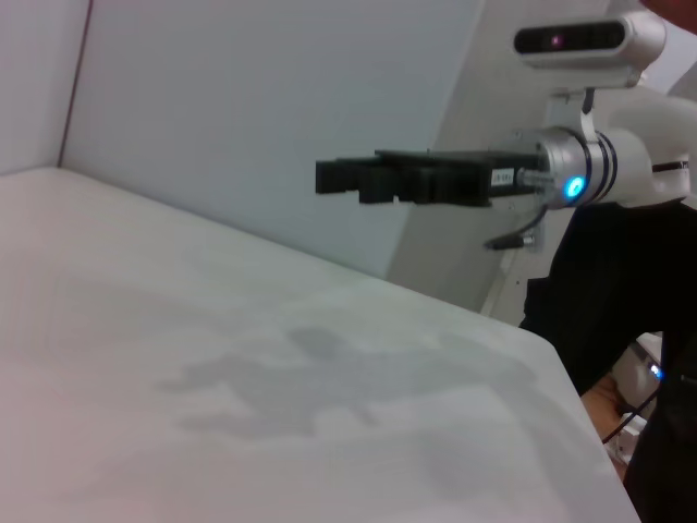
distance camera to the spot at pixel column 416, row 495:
38.0 cm.
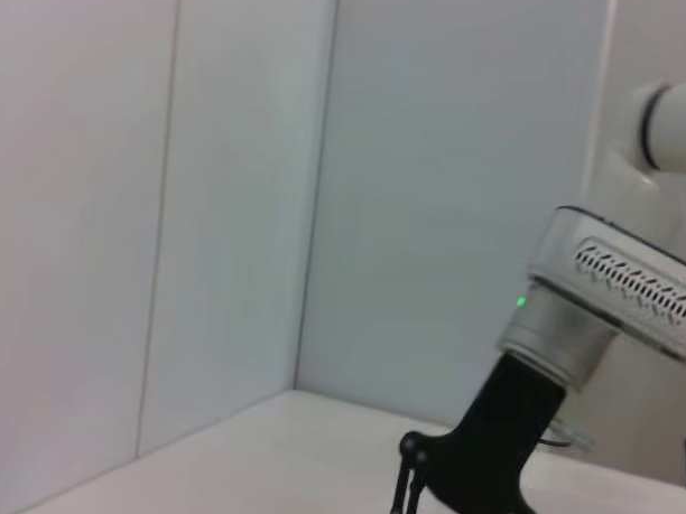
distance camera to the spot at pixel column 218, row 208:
80.8 cm.
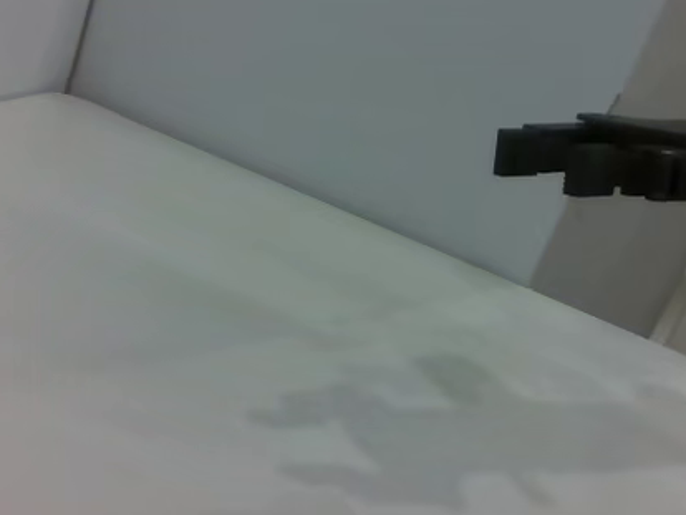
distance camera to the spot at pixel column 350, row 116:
75.7 cm.
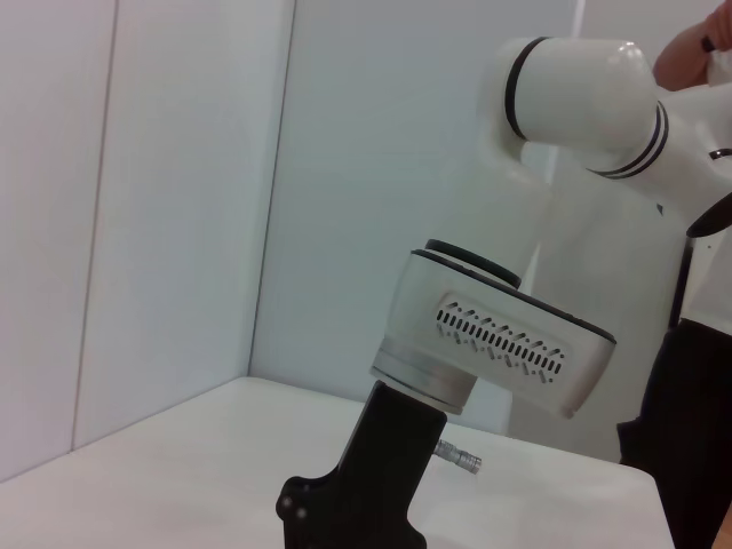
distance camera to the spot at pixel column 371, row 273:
100.4 cm.
